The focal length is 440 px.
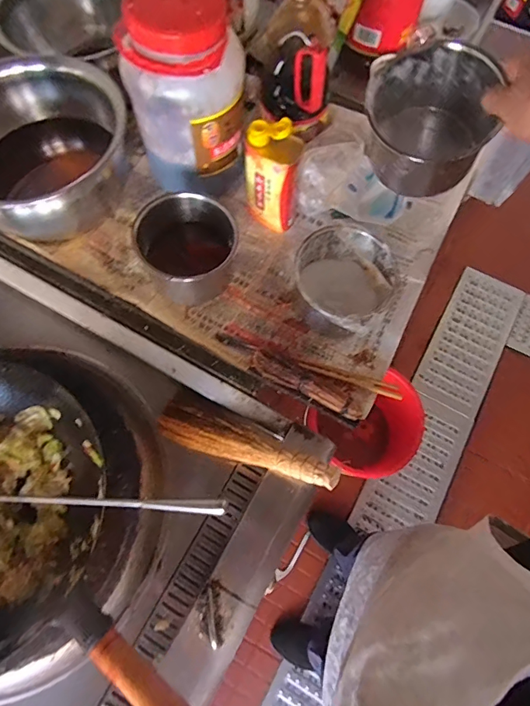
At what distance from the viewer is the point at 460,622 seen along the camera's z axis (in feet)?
0.890

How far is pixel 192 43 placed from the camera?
1.856 ft

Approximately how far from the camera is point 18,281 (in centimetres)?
81.3

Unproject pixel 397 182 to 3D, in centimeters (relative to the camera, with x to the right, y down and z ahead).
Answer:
(17.4, -22.4, 57.6)

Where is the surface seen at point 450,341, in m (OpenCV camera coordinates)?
(0.698, -0.045, 1.641)

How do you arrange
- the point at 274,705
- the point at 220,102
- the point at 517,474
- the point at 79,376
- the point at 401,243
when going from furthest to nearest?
1. the point at 517,474
2. the point at 274,705
3. the point at 401,243
4. the point at 79,376
5. the point at 220,102

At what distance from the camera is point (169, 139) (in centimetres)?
66.3

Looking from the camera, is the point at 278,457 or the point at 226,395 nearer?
the point at 278,457

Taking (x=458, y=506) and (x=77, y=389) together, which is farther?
(x=458, y=506)

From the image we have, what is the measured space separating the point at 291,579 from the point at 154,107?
4.317 ft

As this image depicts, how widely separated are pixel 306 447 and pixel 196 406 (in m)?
0.197

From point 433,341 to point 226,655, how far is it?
52.31 inches

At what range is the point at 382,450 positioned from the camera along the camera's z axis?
145.2 centimetres

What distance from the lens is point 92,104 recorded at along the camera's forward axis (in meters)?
0.755

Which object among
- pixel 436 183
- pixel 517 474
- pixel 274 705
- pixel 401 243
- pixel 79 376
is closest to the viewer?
pixel 436 183

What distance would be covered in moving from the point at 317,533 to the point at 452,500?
1.530 feet

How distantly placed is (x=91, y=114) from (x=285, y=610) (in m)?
1.386

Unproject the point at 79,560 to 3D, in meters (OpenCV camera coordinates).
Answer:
(-0.253, 0.282, 0.594)

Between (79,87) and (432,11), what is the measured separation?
74.3cm

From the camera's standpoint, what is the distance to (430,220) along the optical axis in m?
0.797

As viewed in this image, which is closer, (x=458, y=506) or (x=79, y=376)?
(x=79, y=376)

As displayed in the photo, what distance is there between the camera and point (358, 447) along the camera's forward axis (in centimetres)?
144.3

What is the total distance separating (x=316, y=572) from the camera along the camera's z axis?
4.519 ft
